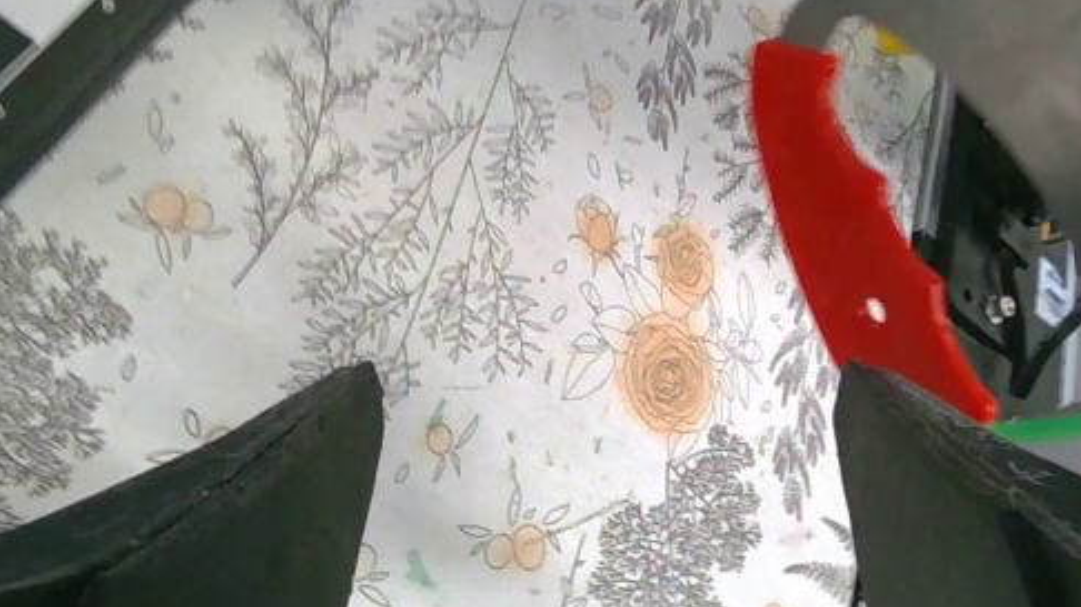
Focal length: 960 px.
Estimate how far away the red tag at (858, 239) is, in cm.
19.5
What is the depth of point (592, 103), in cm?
33.1
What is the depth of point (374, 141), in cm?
27.5
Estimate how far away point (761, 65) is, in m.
0.20
